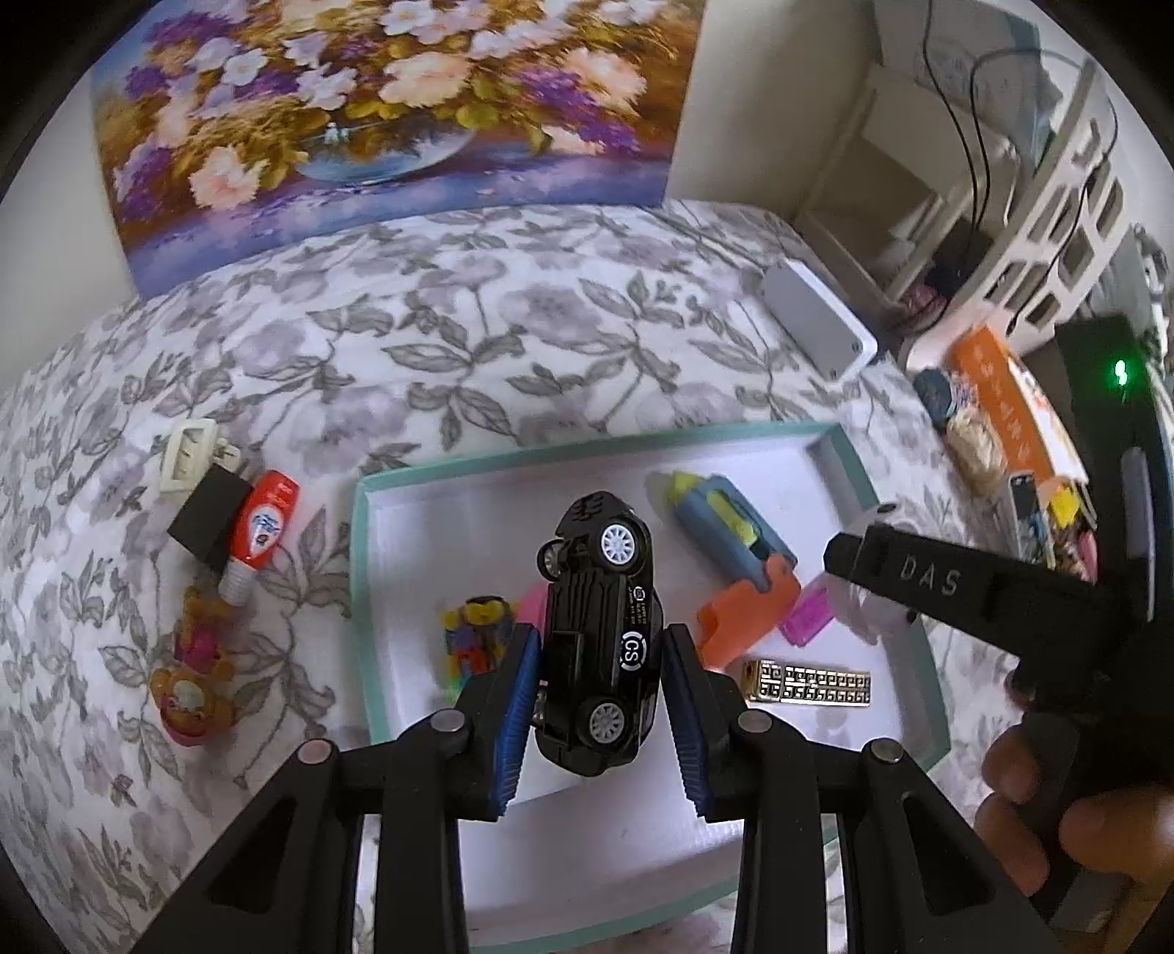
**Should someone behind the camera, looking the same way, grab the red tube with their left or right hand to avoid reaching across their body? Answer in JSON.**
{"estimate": "left"}

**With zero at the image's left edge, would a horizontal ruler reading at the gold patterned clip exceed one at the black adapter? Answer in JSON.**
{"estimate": "yes"}

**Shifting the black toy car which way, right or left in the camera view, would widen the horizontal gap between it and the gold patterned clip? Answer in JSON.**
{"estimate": "left"}

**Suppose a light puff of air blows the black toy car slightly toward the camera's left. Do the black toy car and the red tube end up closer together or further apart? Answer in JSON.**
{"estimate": "closer together"}

